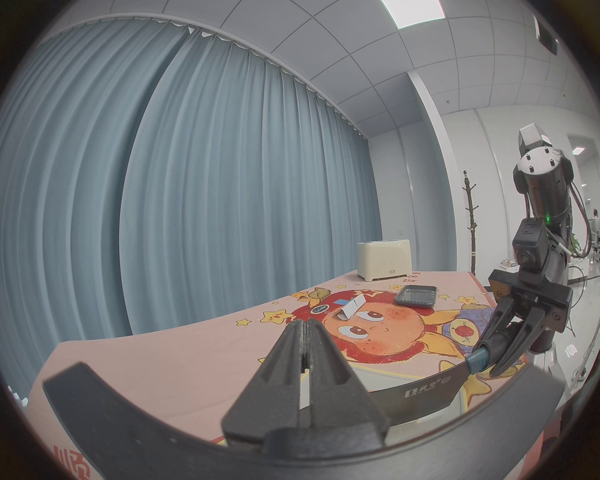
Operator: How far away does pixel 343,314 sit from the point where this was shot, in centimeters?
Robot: 35.7 centimeters
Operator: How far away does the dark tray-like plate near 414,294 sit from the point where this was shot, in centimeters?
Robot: 40.0 centimeters
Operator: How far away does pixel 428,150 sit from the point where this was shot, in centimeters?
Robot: 202.9 centimeters
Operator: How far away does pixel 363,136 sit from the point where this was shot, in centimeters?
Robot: 266.5 centimeters
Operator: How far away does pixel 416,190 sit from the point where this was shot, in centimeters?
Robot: 226.3 centimeters
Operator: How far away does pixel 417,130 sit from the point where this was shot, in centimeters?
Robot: 210.4 centimeters
